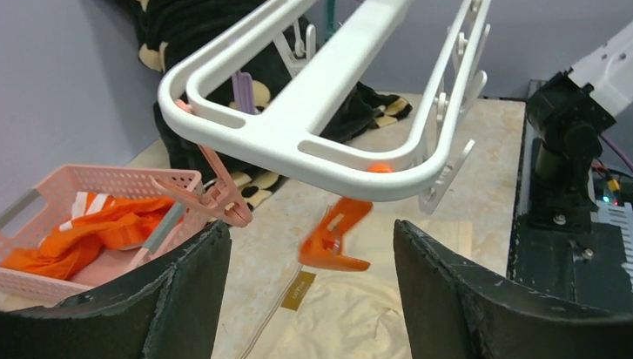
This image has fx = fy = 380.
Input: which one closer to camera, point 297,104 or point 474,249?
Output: Of point 297,104 and point 474,249, nearest the camera position is point 297,104.
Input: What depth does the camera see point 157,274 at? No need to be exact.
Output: By my estimate, point 157,274 is 91 millimeters from the camera.
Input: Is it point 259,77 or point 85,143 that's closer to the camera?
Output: Looking at point 259,77 and point 85,143, what sits nearer the lens is point 259,77.
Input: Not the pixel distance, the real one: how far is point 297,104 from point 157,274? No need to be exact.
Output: The direct distance between point 297,104 and point 157,274 works out to 101 millimeters.
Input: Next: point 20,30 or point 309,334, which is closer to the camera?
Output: Comparing point 20,30 with point 309,334, the nearer to the camera is point 309,334.
